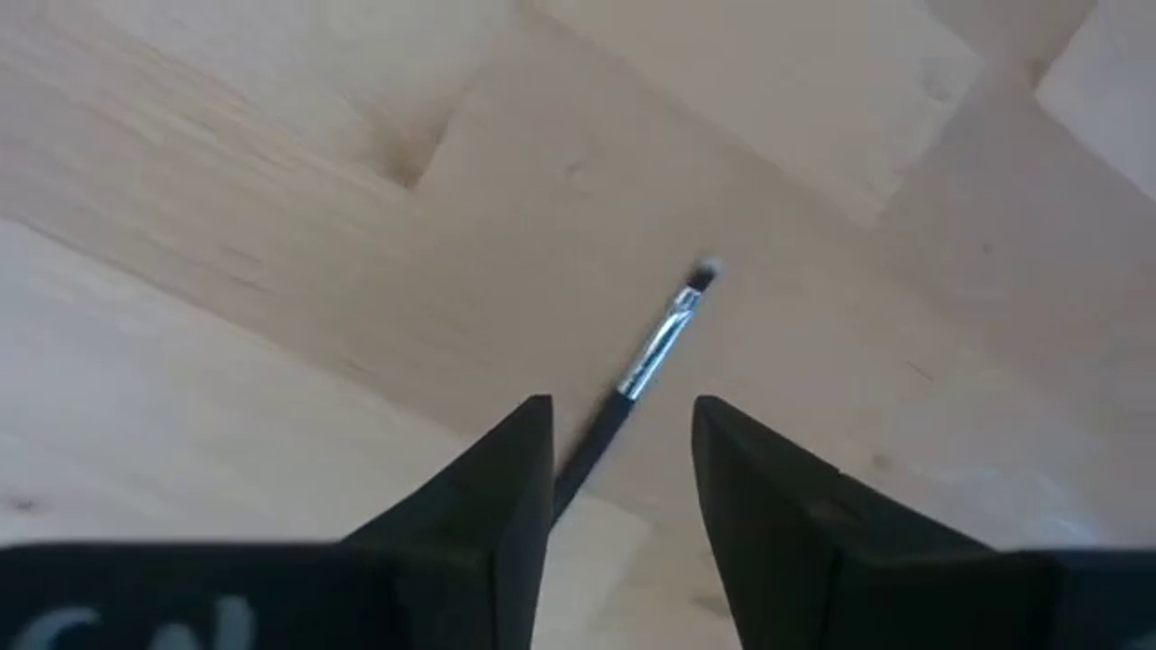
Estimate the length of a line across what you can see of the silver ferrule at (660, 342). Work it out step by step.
Real size ≈ 3.2 cm
Edge pixels: (626, 397), (694, 290)
Size in the image = √((694 − 626)² + (397 − 290)²) = 127 px
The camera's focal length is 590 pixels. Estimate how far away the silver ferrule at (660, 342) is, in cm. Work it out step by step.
Distance from the camera = focal length × real size ÷ size in the image = 590 × 3.2 ÷ 127 = 14.9 cm
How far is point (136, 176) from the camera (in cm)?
13.2
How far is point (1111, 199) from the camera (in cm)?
14.6
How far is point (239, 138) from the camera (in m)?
0.131
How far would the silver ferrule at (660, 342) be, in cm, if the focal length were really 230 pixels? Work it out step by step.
Distance from the camera = focal length × real size ÷ size in the image = 230 × 3.2 ÷ 127 = 5.8 cm
